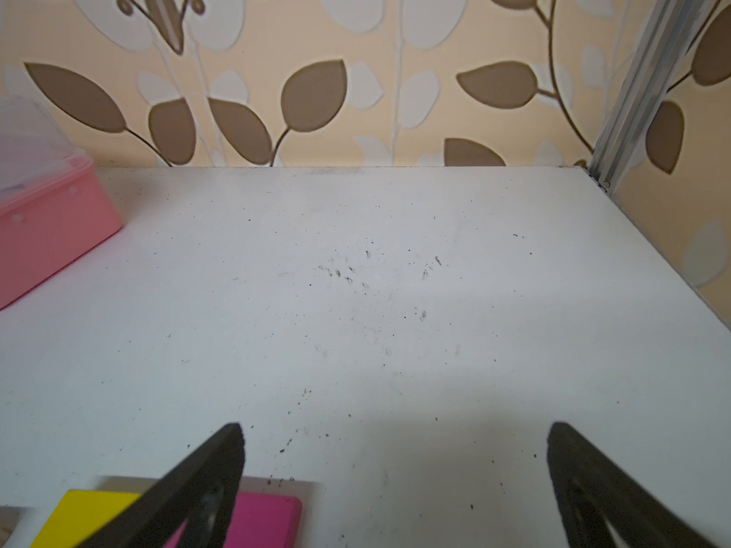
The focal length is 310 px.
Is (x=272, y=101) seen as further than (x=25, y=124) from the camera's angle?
Yes

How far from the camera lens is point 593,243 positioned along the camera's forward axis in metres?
0.31

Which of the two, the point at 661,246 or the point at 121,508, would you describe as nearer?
the point at 121,508

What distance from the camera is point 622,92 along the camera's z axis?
385mm

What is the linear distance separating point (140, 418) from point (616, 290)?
391 mm

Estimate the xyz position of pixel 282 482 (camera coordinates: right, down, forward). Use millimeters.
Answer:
(-47, 113, 185)

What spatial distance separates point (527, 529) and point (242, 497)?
0.15 metres

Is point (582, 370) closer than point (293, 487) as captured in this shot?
No

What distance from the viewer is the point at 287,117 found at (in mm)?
473

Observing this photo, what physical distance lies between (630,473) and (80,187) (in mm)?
519

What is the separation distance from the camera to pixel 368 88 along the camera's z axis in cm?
43.3

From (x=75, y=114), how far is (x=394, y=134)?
1.643ft

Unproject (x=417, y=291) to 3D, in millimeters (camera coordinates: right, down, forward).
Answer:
(50, 15, 283)

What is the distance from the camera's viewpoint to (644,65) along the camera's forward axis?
0.35 m

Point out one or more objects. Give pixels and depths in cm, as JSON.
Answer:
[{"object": "yellow block", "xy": [83, 515], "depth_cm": 17.1}, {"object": "magenta bar block", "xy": [268, 519], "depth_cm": 16.1}]

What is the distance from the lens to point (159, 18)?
0.42 m

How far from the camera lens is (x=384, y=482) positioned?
17.9cm

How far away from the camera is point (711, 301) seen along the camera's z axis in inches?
9.91
